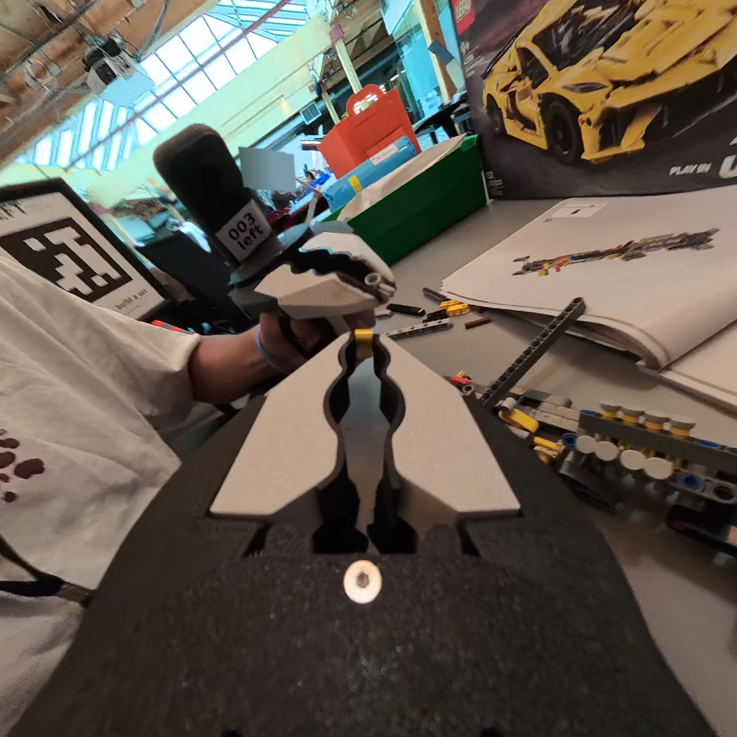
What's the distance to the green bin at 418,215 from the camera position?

about 51.0 centimeters

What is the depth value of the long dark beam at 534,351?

about 20.1 centimeters

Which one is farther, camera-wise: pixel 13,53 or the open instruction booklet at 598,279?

pixel 13,53

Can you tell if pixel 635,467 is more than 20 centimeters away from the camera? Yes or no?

no

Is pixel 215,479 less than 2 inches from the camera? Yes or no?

no

